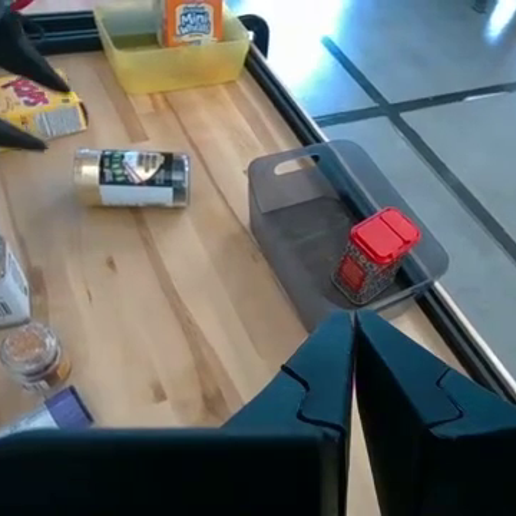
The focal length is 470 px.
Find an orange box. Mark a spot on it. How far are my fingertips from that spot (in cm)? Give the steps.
Where the fingertips would meet: at (362, 336), depth ≈ 10.9 cm
Orange box: at (184, 27), depth ≈ 60.7 cm
Forward = object depth − fingertip depth = 60.7 − 10.9 = 49.8 cm
Right of the fingertips ≈ -18.4 cm
Down from the fingertips ≈ -31.9 cm
Distance = √(forward² + right² + down²) = √(49.8² + (-18.4)² + (-31.9)²) = 61.9 cm
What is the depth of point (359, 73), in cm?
238.1
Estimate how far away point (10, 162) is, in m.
0.514
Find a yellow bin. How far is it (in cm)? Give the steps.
Pixel: (155, 69)
Edge pixels: (105, 48), (247, 48)
Size in the image = 247 − 105 = 142 px
True size ≈ 18.1 cm
Depth = focal length × true size ÷ size in the image = 470 × 18.1 ÷ 142 = 59.9 cm
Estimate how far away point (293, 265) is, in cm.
43.9
